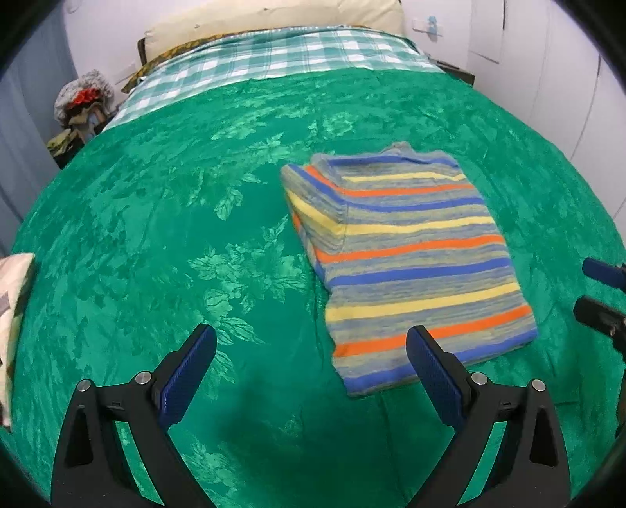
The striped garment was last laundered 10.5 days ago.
### In this picture, how far from the camera is the bedspread near 157,235?
25.2 centimetres

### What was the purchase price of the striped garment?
The photo cannot show its price.

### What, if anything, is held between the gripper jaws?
Nothing is being held.

### How far from the camera would you say the point at 335,443 is?
12.8 centimetres

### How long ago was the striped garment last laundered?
10.5 days ago.

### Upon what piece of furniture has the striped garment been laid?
A bed.

